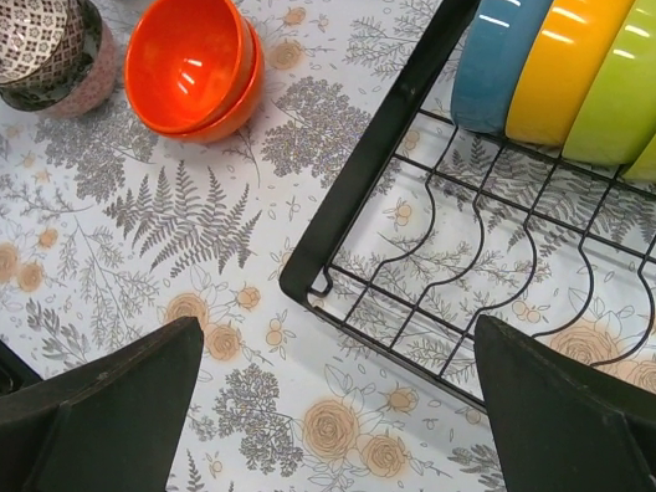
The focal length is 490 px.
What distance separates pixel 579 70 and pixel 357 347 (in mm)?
216

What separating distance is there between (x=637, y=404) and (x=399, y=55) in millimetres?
363

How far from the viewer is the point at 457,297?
0.330 metres

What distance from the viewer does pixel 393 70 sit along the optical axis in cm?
39.2

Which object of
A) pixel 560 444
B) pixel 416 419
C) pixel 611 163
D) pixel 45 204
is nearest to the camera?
pixel 560 444

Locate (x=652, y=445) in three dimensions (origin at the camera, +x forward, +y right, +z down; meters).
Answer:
(0.062, 0.043, 0.026)

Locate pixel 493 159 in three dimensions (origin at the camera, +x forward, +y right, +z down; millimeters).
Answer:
(328, 112, -58)

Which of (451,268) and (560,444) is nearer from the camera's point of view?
(560,444)

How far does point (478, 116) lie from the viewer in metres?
0.279

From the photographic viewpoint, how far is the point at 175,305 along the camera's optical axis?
39.8cm

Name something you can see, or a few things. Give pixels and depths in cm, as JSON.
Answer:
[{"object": "dish rack", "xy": [368, 160], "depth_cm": 31.9}, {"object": "pinkish bowl", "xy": [73, 67], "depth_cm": 41.6}, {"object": "curved prongs", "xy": [482, 234], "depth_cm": 31.8}]

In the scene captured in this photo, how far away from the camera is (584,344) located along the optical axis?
298 millimetres

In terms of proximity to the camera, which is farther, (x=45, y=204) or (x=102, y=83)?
(x=45, y=204)

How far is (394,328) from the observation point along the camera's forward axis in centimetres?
33.7

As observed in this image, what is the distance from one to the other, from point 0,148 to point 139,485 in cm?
52.8

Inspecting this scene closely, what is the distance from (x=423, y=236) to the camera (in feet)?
1.143

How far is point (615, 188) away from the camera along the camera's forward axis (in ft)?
1.039

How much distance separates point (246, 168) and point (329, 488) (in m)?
0.254
